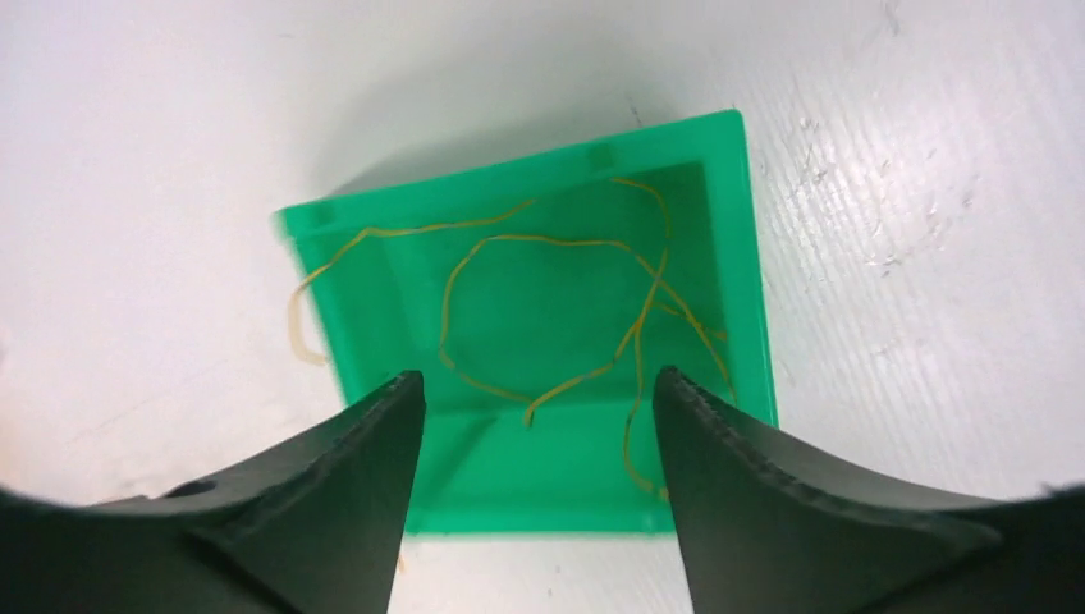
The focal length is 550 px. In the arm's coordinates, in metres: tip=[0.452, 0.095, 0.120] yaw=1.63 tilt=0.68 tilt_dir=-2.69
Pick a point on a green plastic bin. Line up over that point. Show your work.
Green plastic bin: pixel (544, 307)
Where the gripper would land: (605, 300)
Offset right in the picture ≈ -0.026 m
Offset up in the picture ≈ -0.005 m
Picture right, in the arm's axes = (cos(yaw), sin(yaw)) = (cos(1.63), sin(1.63)) = (-0.059, 0.998)
Picture up, in the arm's axes = (-sin(yaw), cos(yaw)) = (-0.998, -0.059)
Move = offset right · picture right + offset up · picture up = -0.026 · (-0.059, 0.998) + (-0.005) · (-0.998, -0.059) = (0.007, -0.026) m
New position = tip + move = (0.452, 0.095) + (0.007, -0.026) = (0.459, 0.069) m
Distance to move = √(0.007² + (-0.026)²) = 0.027 m
Already lined up (within 0.02 m)? 0.027 ≥ 0.02, so no
